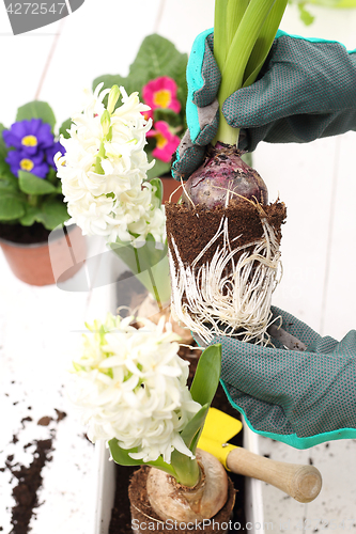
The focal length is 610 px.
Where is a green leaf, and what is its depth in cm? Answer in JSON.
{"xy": [128, 460], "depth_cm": 41.9}
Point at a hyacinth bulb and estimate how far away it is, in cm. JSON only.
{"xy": [223, 181], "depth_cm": 47.1}
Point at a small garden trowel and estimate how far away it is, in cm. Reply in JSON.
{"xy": [254, 462], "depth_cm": 50.4}
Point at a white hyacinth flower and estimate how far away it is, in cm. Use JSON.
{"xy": [110, 171], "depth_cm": 42.7}
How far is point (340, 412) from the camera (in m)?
0.442
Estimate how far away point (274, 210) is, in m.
0.460
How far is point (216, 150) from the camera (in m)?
0.496
